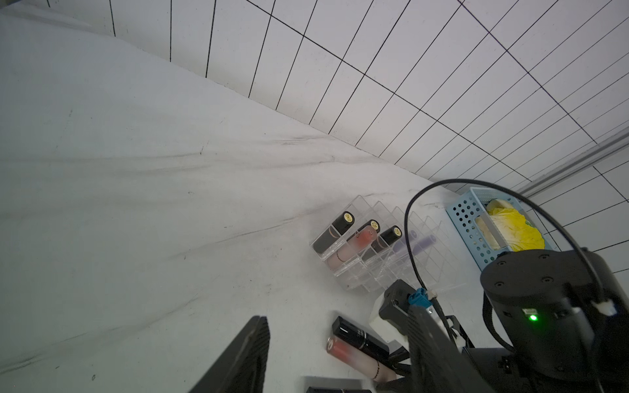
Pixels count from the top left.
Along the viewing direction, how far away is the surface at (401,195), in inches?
Its depth is about 20.4 in.
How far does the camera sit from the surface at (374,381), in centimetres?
The surface at (374,381) sits about 26.7 cm away.
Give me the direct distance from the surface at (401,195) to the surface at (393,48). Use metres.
The distance is about 0.280 m.
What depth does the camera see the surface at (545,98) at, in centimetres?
The camera is 48.3 cm from the surface at (545,98).
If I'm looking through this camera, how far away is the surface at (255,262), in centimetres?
Roughly 26.8 cm.
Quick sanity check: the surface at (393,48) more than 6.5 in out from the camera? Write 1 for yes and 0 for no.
1
